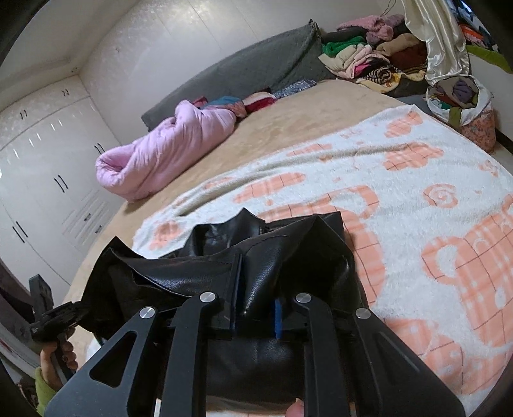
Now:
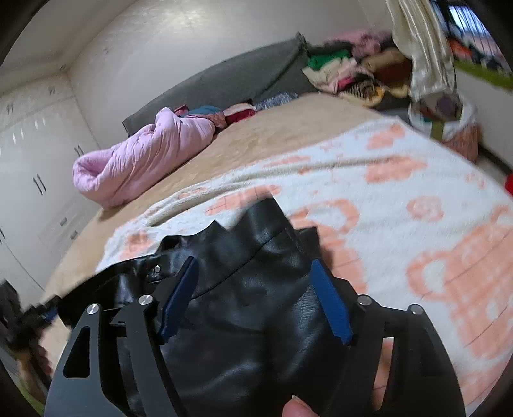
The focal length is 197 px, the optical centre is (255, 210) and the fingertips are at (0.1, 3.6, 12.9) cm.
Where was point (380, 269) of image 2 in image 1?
[397, 252]
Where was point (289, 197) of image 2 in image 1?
[313, 184]
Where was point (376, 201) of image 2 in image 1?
[395, 188]
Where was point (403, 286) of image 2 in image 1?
[418, 269]
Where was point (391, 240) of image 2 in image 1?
[408, 225]
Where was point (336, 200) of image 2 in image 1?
[358, 187]
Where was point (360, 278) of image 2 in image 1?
[379, 260]
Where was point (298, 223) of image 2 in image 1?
[323, 209]
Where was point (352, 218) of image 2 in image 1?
[372, 204]
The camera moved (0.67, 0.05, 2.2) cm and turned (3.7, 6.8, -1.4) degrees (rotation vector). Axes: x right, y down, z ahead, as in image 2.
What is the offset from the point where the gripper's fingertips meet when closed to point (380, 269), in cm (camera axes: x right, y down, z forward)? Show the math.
Same point in image 1: (397, 252)
Lens distortion: too large to triangulate
Depth by eye ≈ 19.1 cm
Right of the camera ≈ 14.8 cm
Down from the camera ≈ 7.0 cm
From the fingertips = (right, down, depth) - fingertips = (14.8, 7.0, 19.1) - (0.1, 3.6, 12.9) = (14.7, 3.4, 6.2) cm
If I closed now, would that point be between the fingertips? no
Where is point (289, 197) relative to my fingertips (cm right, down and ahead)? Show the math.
Same point in image 1: (313, 184)
Lens distortion: small
With the camera's turn undone = (313, 184) rotated by (-3.7, -6.8, 1.4) degrees = (289, 198)
Disparity in y = 198 - 197 = 1 px, too small to triangulate
Depth by eye ≈ 37.8 cm
Right of the camera ≈ 6.7 cm
Down from the camera ≈ -2.5 cm
From the fingertips = (right, down, depth) - fingertips = (6.7, -2.5, 37.8) - (0.1, 3.6, 12.9) = (6.6, -6.1, 24.9) cm
If I closed now, would that point be between the fingertips? no
